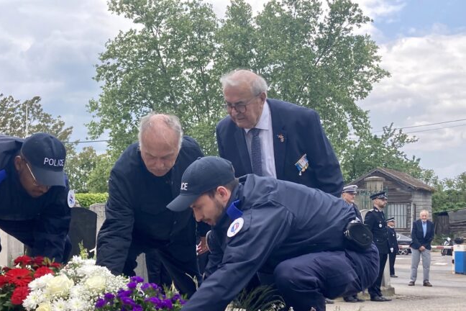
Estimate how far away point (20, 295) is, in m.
3.777
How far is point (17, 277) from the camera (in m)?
3.949
